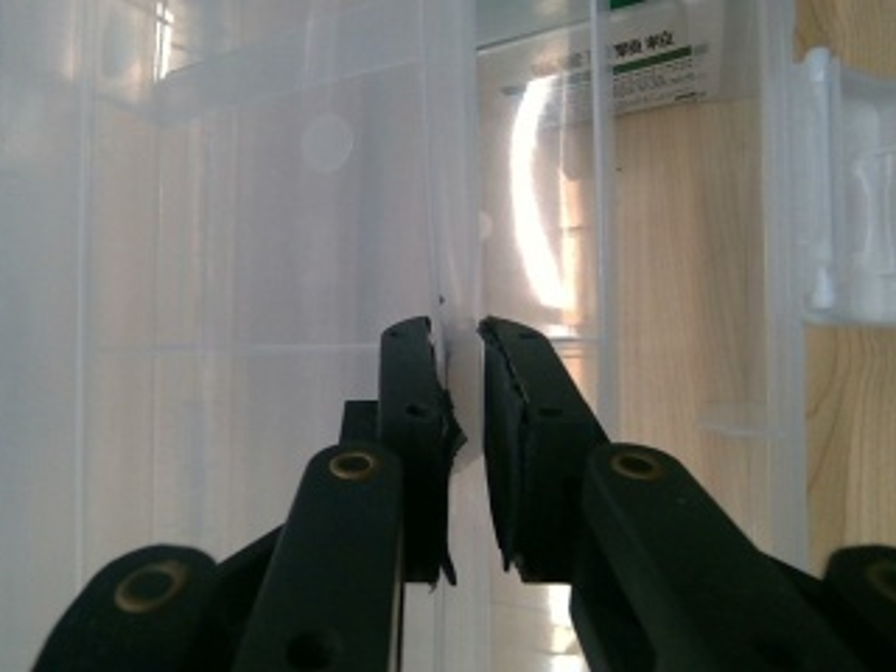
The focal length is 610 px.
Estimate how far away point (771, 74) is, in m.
0.149
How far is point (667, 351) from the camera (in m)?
0.243
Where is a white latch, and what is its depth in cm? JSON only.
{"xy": [858, 107], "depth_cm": 16.9}
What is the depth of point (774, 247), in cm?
14.7
